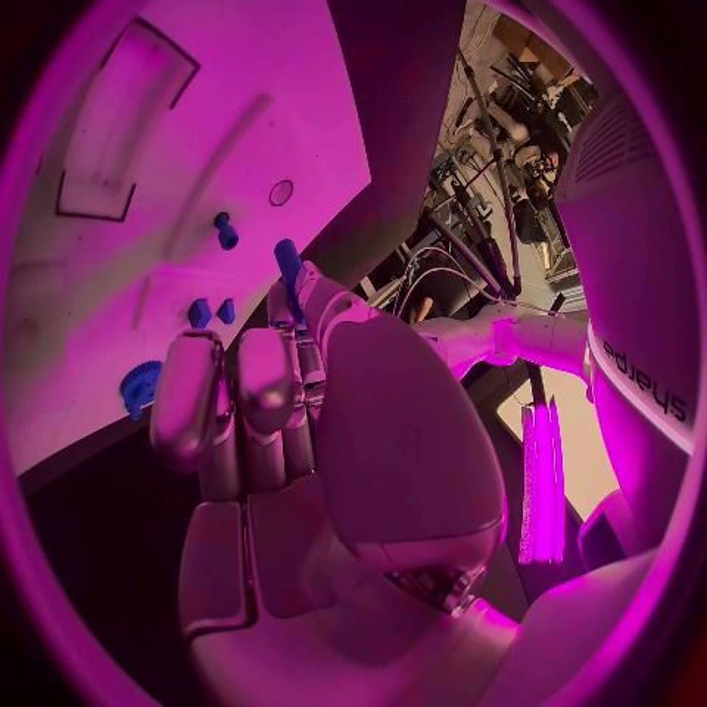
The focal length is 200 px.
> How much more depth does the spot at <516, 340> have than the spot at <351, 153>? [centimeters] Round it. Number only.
19
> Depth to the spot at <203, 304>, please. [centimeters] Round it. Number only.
16
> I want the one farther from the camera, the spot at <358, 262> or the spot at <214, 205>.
spot at <358, 262>
